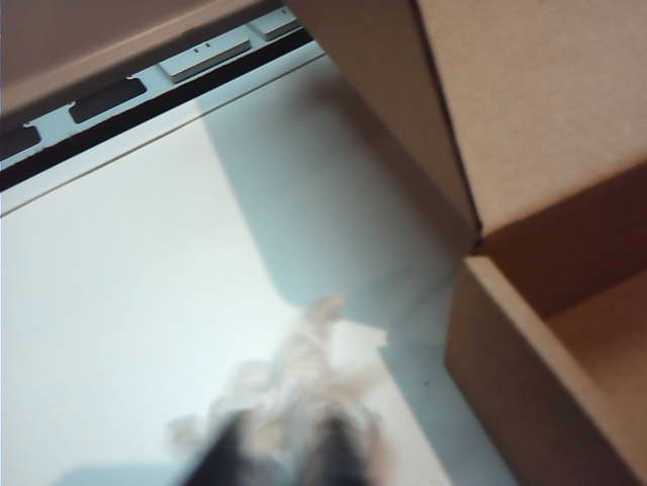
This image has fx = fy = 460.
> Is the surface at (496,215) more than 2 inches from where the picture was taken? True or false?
True
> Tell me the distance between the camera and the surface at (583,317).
~6 inches
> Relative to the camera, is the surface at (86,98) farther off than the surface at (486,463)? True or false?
True
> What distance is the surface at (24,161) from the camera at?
~9 inches
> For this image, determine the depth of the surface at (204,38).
~11 inches
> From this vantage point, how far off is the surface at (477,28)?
~6 inches
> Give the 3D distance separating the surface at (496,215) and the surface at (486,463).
~3 inches
